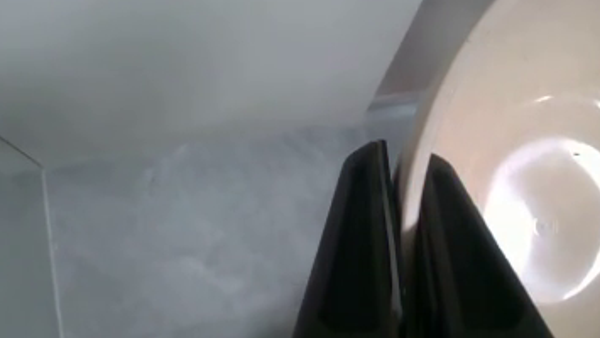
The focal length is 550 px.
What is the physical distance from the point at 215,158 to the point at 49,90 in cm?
31.7

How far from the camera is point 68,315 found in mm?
741

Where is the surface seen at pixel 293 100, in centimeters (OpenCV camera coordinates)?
(-0.6, -7.9, 64.9)

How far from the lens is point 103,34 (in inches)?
17.08

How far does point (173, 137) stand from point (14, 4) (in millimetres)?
321

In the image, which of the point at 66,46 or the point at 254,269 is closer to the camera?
the point at 66,46

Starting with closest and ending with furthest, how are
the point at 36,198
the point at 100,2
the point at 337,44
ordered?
the point at 100,2, the point at 337,44, the point at 36,198

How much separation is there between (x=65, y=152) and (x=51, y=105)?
0.449 feet

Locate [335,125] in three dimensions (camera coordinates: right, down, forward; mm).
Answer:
(53, -61, 791)

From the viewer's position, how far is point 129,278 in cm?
75.9

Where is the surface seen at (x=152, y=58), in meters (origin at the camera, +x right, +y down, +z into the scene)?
(-0.122, -0.093, 0.484)

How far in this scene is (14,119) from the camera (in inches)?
21.35

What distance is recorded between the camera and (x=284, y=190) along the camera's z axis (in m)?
0.805

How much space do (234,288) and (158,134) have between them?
9.44 inches

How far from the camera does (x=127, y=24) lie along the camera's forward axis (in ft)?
1.400

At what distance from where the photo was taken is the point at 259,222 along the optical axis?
79.2cm

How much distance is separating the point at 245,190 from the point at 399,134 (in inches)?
9.93

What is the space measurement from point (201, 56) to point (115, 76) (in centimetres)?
7.7

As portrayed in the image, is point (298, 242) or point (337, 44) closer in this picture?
point (337, 44)

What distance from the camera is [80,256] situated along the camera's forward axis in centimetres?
75.5

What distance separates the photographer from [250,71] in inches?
21.76

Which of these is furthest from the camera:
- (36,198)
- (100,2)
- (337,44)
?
(36,198)

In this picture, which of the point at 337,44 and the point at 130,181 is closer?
the point at 337,44
